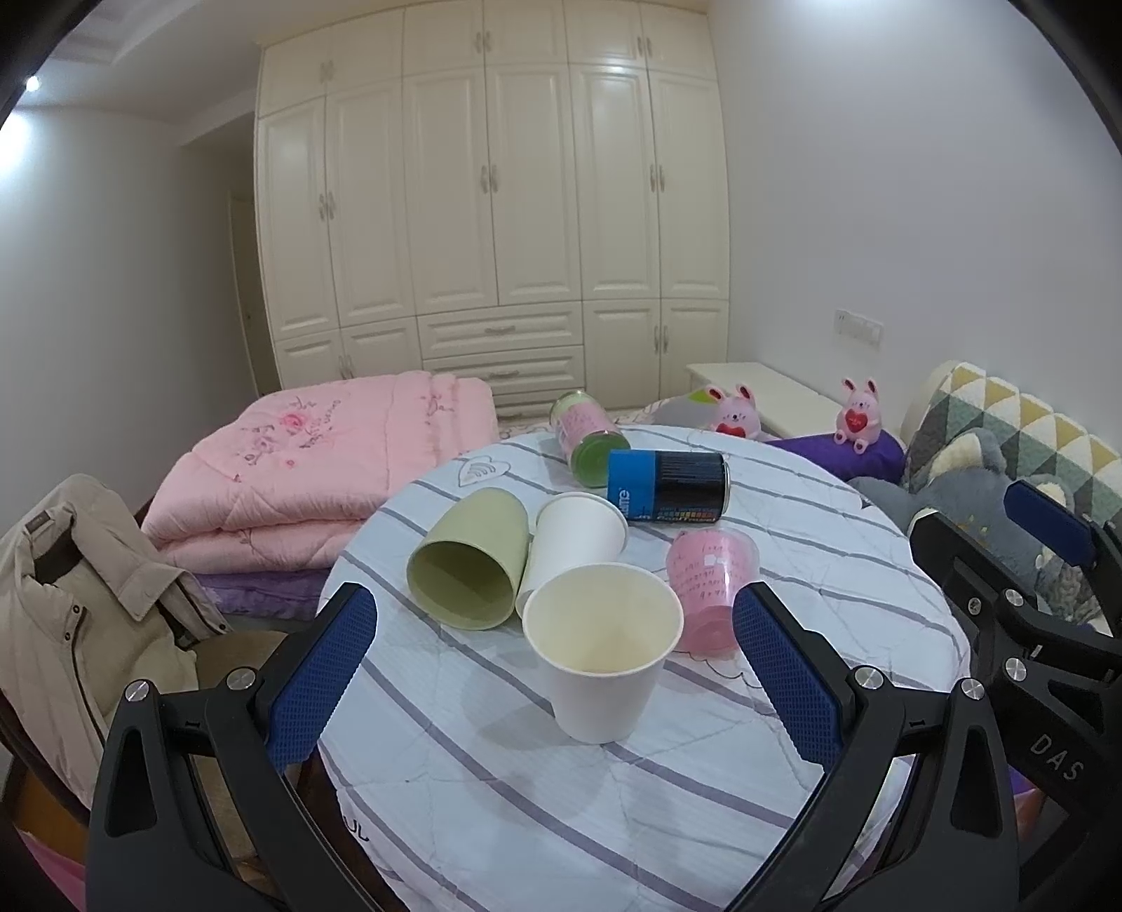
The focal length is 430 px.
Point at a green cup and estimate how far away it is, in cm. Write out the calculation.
Position in the image: (466, 559)
Opposite edges: (450, 627), (486, 488)
Size in pixels = √((486 − 450)² + (627 − 488)²) = 144 px
Real size ≈ 10.9 cm
Depth = focal length × real size / size in pixels = 430 × 10.9 / 144 = 32.5 cm
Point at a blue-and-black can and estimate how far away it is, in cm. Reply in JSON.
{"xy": [665, 487], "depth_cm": 36.4}
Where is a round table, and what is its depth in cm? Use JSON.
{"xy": [702, 805], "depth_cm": 15.6}
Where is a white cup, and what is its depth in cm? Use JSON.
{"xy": [600, 649], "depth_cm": 23.7}
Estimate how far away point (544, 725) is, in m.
0.21
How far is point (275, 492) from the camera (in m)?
0.77
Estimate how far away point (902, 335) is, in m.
0.95
